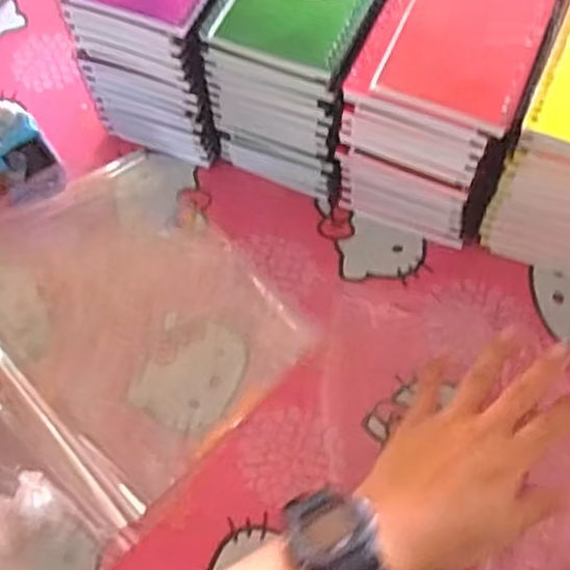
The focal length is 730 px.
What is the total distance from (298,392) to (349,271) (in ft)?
0.317

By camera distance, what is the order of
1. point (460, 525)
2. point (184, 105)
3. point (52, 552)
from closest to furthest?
point (460, 525) → point (52, 552) → point (184, 105)

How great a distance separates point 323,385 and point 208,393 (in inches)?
3.05

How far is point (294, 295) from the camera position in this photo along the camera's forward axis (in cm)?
51.4

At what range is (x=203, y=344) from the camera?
0.506 m

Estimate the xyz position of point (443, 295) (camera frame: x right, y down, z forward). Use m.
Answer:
(0.111, 0.008, 0.510)

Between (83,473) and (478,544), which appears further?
(83,473)

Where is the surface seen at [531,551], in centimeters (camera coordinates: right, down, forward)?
(14.8, 16.0, 44.1)

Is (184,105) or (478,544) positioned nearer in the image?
(478,544)

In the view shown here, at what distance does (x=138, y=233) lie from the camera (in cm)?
54.6

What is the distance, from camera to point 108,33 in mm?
465

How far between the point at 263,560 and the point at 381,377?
0.166m

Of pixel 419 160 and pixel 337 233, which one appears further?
pixel 337 233

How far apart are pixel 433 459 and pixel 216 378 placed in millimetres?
170

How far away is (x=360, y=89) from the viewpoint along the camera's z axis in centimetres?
42.1

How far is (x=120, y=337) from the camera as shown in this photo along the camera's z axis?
0.510 meters

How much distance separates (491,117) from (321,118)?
0.112 m

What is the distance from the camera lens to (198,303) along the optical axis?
0.518 meters

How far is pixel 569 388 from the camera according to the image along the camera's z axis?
1.387 feet

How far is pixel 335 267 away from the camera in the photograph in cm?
52.4

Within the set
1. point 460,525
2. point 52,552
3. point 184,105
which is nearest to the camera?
point 460,525

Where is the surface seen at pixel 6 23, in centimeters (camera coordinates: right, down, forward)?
(-24.5, -23.0, 63.8)

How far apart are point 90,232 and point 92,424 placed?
144mm
